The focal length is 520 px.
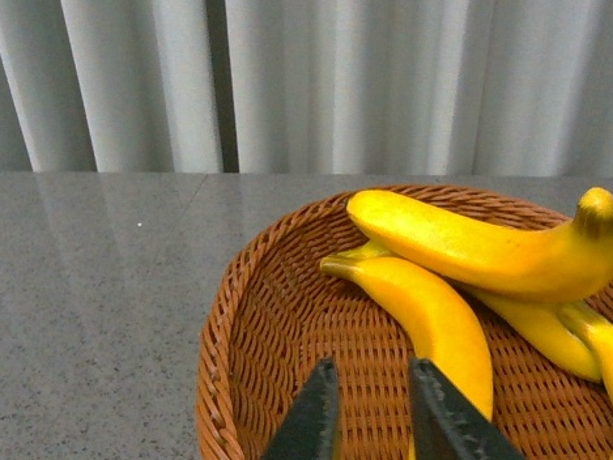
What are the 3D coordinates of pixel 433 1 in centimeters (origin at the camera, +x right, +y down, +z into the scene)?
(13.5, -24.3, 56.2)

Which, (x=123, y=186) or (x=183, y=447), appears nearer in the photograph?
(x=183, y=447)

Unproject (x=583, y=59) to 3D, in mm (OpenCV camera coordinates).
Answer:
(305, -188, 574)

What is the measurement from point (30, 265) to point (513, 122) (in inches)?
21.30

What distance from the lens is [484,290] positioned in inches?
12.84

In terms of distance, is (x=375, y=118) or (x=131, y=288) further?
(x=375, y=118)

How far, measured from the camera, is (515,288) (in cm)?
28.9

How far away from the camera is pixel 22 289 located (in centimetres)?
40.7

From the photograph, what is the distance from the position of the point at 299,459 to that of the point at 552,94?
0.630 m

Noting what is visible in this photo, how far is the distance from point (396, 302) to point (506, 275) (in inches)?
2.80

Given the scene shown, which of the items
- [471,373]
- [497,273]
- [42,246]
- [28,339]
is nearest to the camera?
[471,373]

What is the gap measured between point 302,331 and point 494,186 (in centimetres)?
36.4

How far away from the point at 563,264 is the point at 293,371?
160mm

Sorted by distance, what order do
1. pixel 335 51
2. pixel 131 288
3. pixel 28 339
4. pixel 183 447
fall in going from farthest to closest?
pixel 335 51
pixel 131 288
pixel 28 339
pixel 183 447

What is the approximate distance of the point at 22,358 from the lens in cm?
33.5

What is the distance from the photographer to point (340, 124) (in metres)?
0.614

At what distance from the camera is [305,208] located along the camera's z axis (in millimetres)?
382

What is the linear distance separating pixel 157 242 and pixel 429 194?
0.244 metres

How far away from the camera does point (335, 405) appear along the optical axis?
0.078 m

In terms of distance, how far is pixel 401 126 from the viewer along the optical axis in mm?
639

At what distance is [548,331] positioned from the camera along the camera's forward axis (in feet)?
0.984

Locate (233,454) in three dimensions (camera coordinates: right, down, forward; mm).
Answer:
(-27, 83, 190)

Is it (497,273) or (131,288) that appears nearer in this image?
(497,273)
